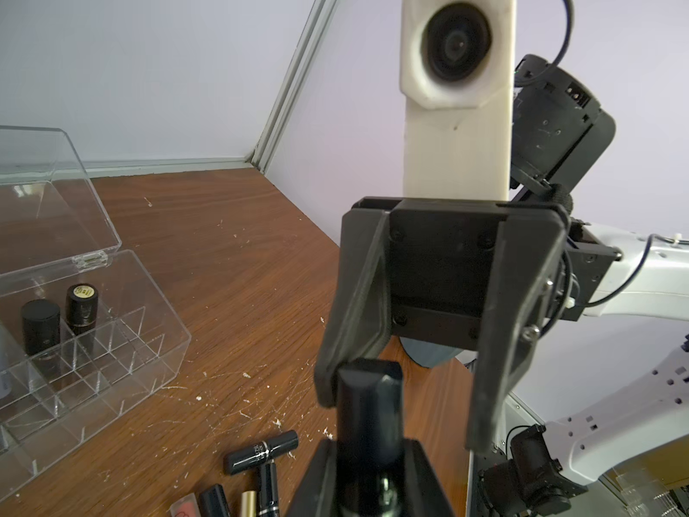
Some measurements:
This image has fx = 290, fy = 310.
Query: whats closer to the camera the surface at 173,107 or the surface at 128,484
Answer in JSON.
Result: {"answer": "surface at 128,484"}
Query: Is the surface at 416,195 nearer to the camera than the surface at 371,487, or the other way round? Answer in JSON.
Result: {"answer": "surface at 371,487"}
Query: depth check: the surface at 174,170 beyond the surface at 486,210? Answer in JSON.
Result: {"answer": true}
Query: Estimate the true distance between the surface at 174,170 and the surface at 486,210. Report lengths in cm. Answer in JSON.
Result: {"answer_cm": 59.1}
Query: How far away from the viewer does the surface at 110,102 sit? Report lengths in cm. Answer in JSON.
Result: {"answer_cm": 45.9}
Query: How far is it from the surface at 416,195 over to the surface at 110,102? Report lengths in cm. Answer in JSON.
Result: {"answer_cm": 51.7}
